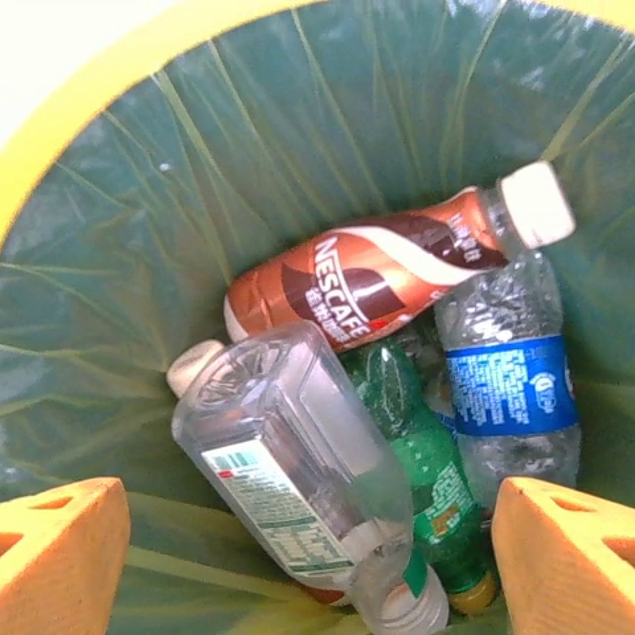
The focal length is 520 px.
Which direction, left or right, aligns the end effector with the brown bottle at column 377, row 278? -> right
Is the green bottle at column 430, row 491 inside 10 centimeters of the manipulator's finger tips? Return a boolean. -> false
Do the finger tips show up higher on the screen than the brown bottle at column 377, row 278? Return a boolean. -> false
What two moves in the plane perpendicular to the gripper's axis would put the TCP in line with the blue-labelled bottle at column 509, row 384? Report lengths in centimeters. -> 8.8 centimeters to the right, 5.9 centimeters down
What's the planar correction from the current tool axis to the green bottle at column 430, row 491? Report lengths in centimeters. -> 5.7 centimeters to the right, 11.6 centimeters down
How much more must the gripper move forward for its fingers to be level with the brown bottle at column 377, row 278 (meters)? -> 0.136 meters
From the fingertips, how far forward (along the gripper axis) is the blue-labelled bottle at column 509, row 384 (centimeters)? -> 12.5 centimeters
